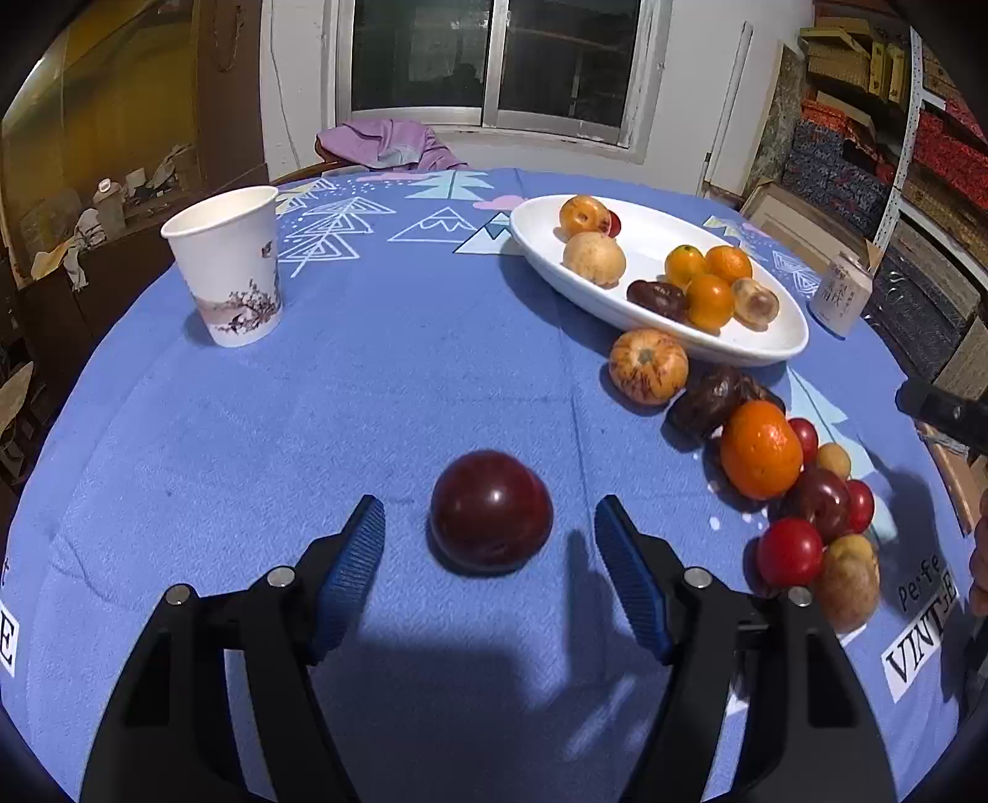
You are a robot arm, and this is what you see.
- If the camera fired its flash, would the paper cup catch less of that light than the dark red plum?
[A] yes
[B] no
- [A] yes
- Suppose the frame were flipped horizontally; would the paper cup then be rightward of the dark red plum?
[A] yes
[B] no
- [A] yes
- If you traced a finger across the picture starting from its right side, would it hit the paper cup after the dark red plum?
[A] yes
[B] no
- [A] yes
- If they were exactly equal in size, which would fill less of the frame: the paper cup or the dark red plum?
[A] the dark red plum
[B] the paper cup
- [B] the paper cup
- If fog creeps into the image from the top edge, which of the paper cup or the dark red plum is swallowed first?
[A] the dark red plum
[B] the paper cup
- [B] the paper cup
